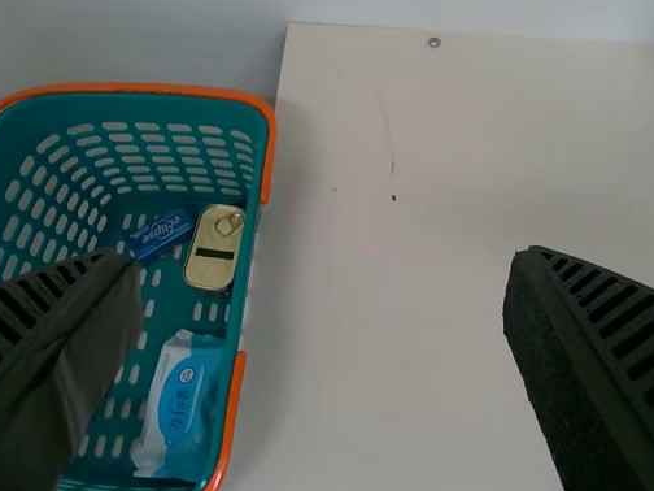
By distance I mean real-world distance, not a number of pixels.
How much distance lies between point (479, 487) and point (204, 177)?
43.6 centimetres

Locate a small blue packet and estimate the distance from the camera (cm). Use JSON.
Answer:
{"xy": [162, 234], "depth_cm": 61.8}

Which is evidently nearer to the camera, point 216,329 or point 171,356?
point 171,356

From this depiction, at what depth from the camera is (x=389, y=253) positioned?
0.47 metres

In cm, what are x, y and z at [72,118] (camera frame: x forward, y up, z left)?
(52.5, 13.0, 26.0)

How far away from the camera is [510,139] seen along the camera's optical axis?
1.685 feet

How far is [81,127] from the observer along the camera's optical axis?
53.9 centimetres

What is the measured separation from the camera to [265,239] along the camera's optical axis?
47.9cm

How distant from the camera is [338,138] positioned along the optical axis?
521 mm

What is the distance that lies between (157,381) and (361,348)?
8.79 inches

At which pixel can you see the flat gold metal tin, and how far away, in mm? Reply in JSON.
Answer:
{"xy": [213, 252], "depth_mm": 577}

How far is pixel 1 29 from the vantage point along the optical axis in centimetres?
58.5

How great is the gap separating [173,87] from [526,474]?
46.7 cm

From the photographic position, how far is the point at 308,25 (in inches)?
22.88

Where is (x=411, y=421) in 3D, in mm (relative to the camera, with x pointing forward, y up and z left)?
(413, -142, -69)

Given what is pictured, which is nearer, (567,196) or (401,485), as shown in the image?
(401,485)

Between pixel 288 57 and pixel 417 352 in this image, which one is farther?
pixel 288 57

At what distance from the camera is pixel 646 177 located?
1.614 ft

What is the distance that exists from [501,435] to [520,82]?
368mm
